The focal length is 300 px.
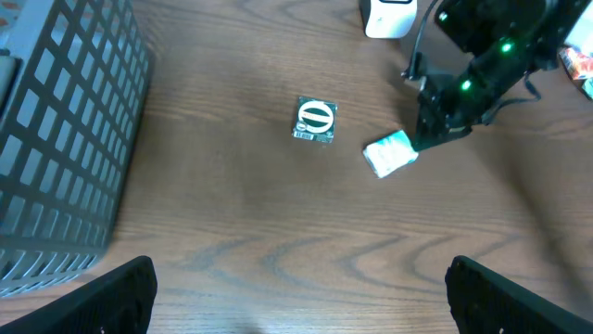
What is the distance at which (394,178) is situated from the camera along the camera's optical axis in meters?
0.487

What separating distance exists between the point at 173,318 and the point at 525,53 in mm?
502

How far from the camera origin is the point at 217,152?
46.2cm

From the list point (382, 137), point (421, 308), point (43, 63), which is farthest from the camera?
point (382, 137)

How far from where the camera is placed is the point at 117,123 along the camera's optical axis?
0.363 metres

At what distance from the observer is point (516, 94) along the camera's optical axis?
58.2cm

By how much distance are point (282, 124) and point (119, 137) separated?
0.233 metres

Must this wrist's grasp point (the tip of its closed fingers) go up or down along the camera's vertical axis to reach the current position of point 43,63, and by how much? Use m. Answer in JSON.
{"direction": "up", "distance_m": 0.111}

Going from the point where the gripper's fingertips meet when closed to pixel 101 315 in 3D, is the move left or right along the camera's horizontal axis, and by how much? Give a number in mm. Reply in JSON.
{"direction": "left", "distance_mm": 46}

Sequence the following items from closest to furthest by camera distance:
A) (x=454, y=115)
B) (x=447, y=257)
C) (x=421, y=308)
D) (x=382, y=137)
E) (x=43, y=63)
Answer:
(x=43, y=63), (x=454, y=115), (x=421, y=308), (x=447, y=257), (x=382, y=137)

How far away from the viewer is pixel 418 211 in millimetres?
474

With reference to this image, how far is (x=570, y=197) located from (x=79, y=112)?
0.729 meters

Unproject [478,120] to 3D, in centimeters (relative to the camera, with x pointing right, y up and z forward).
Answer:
(23.0, 6.1, 38.4)

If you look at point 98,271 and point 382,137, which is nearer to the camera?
point 98,271

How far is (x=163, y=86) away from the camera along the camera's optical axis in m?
0.486

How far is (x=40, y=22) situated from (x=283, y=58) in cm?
36.9

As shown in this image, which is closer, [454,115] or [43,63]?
[43,63]

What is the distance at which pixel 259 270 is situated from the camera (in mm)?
414

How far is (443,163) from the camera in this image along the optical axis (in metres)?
0.509

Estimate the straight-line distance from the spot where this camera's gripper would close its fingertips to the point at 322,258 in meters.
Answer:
0.351

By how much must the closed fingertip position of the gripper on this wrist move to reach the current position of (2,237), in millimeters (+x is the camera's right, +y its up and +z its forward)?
(-203, -14, 110)

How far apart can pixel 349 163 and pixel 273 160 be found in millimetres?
122

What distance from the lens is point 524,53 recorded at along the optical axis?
0.300m

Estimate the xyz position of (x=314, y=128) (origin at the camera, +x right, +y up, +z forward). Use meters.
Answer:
(0.024, 0.061, 0.472)

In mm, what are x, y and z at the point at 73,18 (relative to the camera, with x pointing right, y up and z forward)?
(-189, 125, 249)

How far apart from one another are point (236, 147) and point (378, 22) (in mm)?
349

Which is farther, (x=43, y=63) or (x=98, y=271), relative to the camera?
(x=98, y=271)
